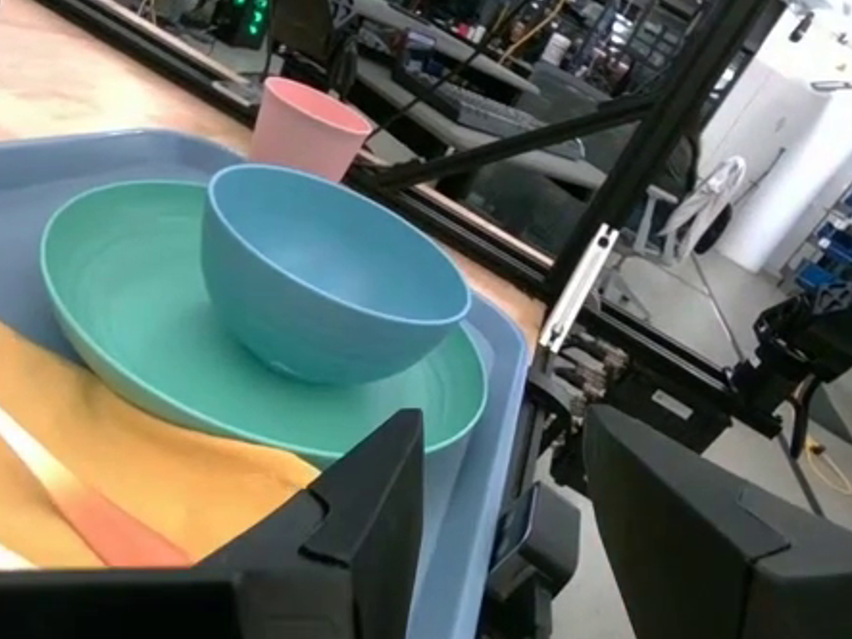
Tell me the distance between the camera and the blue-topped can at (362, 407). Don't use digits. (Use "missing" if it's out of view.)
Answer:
missing
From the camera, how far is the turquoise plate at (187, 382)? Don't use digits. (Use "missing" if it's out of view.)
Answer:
two hundred ninety-eight millimetres
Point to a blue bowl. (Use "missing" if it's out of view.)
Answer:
(333, 272)
